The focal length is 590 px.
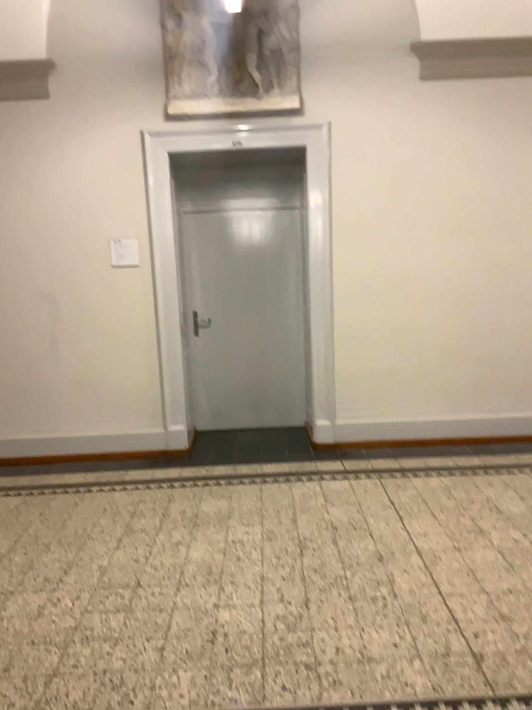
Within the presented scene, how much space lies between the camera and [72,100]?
4.36 metres

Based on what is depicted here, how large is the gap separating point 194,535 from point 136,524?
0.43 meters

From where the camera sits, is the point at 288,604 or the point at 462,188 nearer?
the point at 288,604

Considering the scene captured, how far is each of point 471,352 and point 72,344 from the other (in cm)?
313

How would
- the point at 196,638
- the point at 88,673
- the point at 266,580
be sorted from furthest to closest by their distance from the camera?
1. the point at 266,580
2. the point at 196,638
3. the point at 88,673

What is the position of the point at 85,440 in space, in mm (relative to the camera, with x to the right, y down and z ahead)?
(-1422, 745, 4695)

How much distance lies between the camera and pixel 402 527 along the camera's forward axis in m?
3.35

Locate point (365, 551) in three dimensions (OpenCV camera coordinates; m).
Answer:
(0.53, 1.06, 3.08)

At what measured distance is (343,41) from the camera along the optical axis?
14.1 feet

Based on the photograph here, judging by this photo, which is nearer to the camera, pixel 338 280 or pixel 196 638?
pixel 196 638

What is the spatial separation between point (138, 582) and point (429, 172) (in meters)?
3.47

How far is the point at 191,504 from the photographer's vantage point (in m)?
3.80

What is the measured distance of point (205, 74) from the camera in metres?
4.26

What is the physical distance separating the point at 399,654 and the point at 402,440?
8.33 ft

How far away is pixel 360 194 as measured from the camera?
448 cm

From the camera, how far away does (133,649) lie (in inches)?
93.3

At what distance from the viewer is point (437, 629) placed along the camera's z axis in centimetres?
242

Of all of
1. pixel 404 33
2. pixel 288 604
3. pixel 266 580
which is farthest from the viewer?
pixel 404 33

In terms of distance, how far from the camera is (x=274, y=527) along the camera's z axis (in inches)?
134

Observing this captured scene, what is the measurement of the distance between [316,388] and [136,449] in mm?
1510

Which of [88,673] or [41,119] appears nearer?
[88,673]

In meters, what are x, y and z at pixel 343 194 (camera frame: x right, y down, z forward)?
(0.60, -1.16, 4.49)

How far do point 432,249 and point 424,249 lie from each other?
2.5 inches
